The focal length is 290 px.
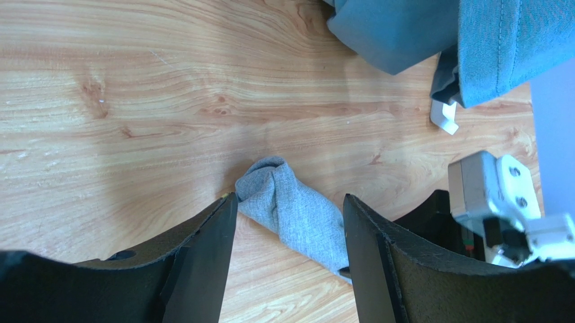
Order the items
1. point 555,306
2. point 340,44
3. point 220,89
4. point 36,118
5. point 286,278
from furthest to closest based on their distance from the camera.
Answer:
point 340,44 → point 286,278 → point 220,89 → point 36,118 → point 555,306

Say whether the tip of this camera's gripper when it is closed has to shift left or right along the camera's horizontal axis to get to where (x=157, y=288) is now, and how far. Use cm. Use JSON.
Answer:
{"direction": "left", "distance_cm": 2.7}

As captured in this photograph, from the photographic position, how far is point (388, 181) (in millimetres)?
360

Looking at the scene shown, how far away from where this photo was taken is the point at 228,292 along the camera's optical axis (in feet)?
0.803

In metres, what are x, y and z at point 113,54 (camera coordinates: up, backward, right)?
(0.079, -0.208, -0.128)

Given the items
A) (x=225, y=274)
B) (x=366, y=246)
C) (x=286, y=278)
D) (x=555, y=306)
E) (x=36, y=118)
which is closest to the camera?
(x=555, y=306)

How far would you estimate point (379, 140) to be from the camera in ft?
1.163

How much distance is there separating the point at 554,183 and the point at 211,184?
74.5 centimetres

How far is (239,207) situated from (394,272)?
176mm

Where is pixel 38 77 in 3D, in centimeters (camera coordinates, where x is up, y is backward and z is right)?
(5.6, -18.5, -16.2)

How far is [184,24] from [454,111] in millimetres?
403

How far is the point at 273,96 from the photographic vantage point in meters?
0.277

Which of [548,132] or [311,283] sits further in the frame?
[548,132]

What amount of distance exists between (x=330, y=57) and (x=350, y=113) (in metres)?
0.065

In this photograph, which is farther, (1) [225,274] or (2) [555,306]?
(1) [225,274]

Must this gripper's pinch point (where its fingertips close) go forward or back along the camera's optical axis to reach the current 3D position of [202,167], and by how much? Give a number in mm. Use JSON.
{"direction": "forward", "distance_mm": 89}

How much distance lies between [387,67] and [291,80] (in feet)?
0.298

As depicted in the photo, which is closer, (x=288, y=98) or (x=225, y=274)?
(x=225, y=274)

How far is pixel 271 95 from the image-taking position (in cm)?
27.6

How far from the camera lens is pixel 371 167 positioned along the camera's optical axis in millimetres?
344

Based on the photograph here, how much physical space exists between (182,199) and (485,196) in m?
0.203

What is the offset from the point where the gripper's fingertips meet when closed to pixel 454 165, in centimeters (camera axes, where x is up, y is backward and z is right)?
(1.8, -3.0, 10.1)

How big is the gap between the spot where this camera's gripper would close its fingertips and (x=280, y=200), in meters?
0.083

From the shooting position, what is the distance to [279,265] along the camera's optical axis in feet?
0.894

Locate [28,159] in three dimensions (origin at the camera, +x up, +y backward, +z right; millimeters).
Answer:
(3, -181, -164)

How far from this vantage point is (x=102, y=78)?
20.4 cm

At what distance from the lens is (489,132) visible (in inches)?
20.05
